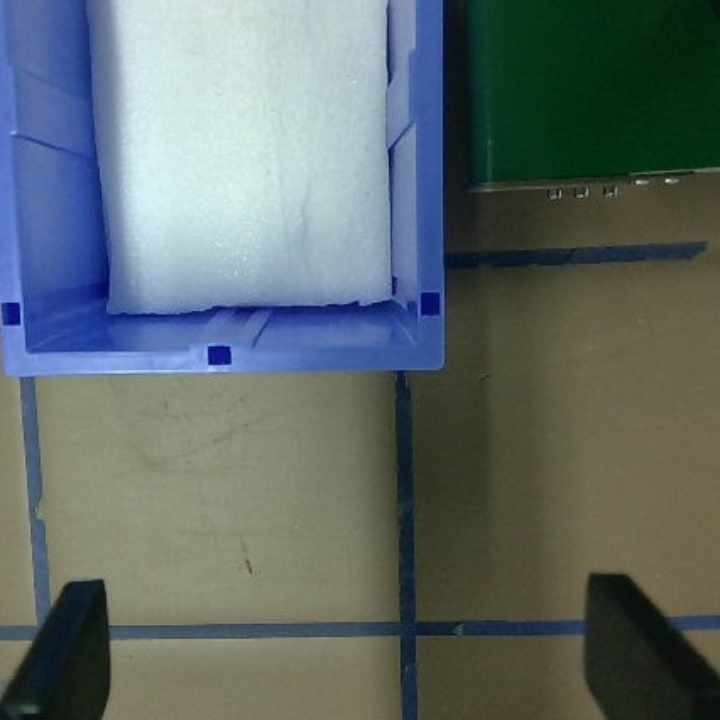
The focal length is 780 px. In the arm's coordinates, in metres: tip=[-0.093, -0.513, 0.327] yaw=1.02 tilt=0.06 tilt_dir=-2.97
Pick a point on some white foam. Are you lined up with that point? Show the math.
White foam: at (239, 26)
Going straight down, the gripper lands at: (326, 373)
Error right in the image ≈ -0.045 m
Error up in the image ≈ 0.202 m
Image right, in the arm's axes = (cos(yaw), sin(yaw)) = (cos(1.02), sin(1.02)) = (0.523, 0.852)
Image up, in the arm's axes = (-sin(yaw), cos(yaw)) = (-0.852, 0.523)
Move = error right × image right + error up × image up = -0.045 × (0.523, 0.852) + 0.202 × (-0.852, 0.523) = (-0.196, 0.067) m
Target = tip + move = (-0.093, -0.513) + (-0.196, 0.067) = (-0.289, -0.446) m
Length of the move = √((-0.196)² + 0.067²) = 0.207 m
Lined up (within 0.02 m)? 0.207 ≥ 0.02, so no
